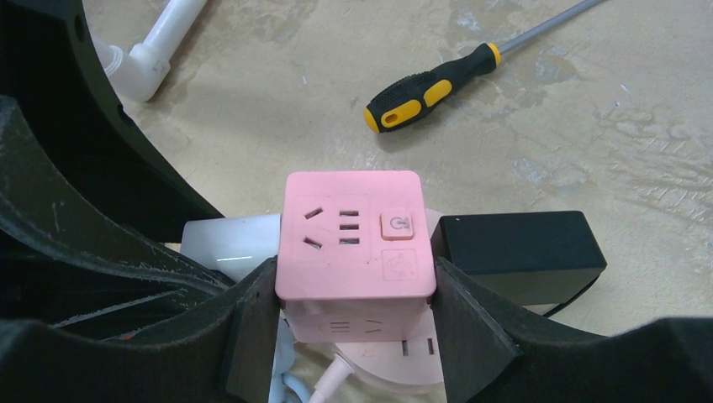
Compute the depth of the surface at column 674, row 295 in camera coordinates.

0.198 meters

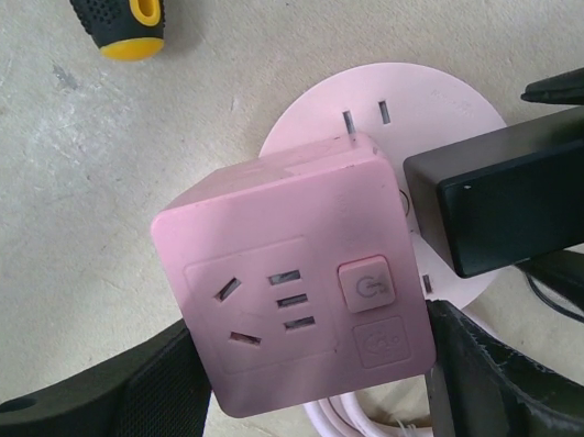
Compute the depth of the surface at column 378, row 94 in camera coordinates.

0.159 meters

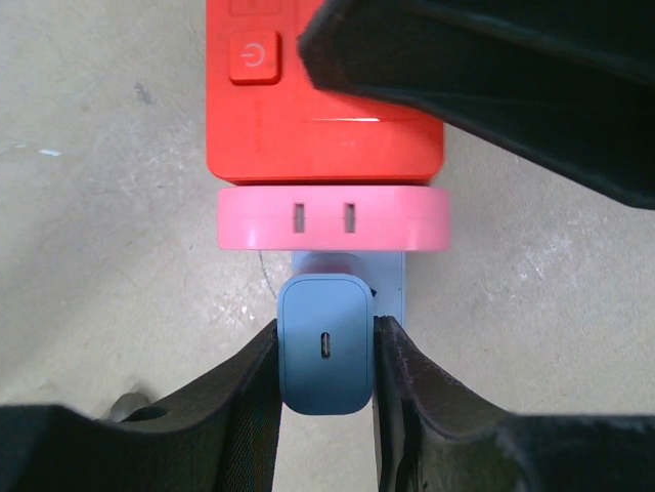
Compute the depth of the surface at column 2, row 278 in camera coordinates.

0.226 meters

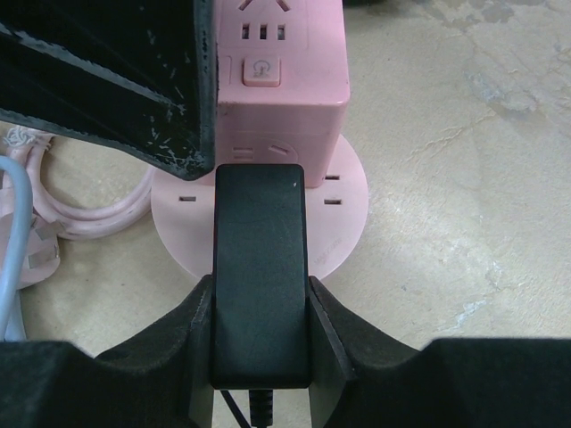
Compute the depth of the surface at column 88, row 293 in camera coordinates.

0.201 meters

